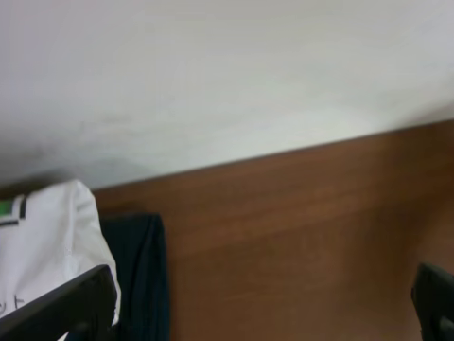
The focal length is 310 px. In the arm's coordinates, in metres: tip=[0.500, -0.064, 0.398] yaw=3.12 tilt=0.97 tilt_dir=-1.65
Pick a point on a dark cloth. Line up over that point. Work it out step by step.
Dark cloth: at (134, 231)
Going straight down, the gripper lands at: (240, 330)
Error right in the image ≈ -0.163 m
Error up in the image ≈ 0.127 m
Image right, in the arm's axes = (cos(yaw), sin(yaw)) = (cos(3.12), sin(3.12)) = (-1.000, 0.022)
Image up, in the arm's axes = (-sin(yaw), cos(yaw)) = (-0.022, -1.000)
Move = error right × image right + error up × image up = -0.163 × (-1.000, 0.022) + 0.127 × (-0.022, -1.000) = (0.160, -0.131) m
Goal = tip + move = (0.500, -0.064) + (0.160, -0.131) = (0.660, -0.195) m
Distance to move = √(0.160² + (-0.131)²) = 0.207 m
Lined up to begin with (within 0.02 m)? 0.207 ≥ 0.02, so no
